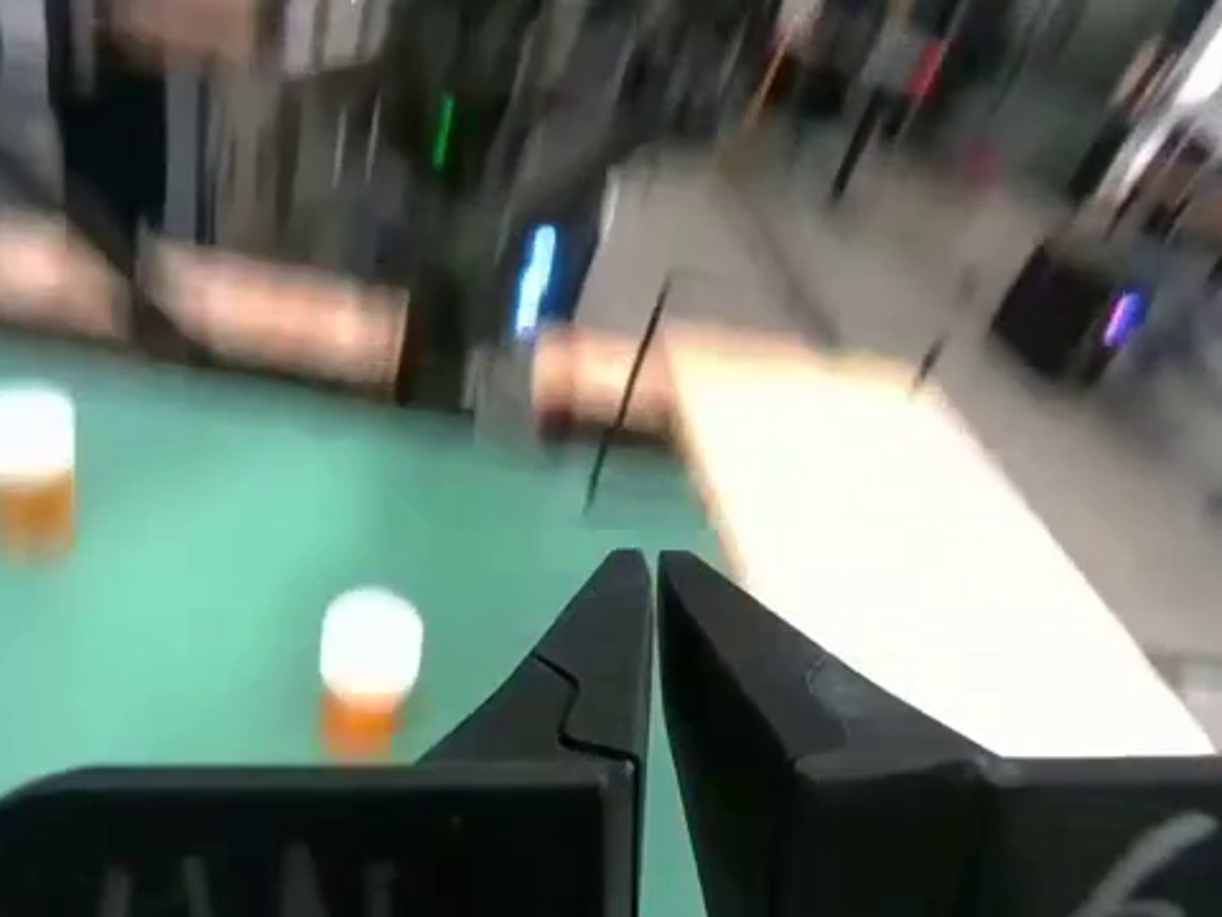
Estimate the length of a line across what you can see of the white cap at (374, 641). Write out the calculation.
Actual size ≈ 4.4 cm
Endpoints: (322, 641), (421, 641)
Size in pixels = 421 − 322 = 99 px
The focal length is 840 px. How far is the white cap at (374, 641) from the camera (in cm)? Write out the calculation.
Distance from the camera = focal length × actual size ÷ size in pixels = 840 × 4.4 ÷ 99 = 37.3 cm
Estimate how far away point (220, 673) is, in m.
0.419
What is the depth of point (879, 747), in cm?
6.1
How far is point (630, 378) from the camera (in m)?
0.679
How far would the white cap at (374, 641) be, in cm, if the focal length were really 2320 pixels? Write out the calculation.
Distance from the camera = focal length × actual size ÷ size in pixels = 2320 × 4.4 ÷ 99 = 103.1 cm
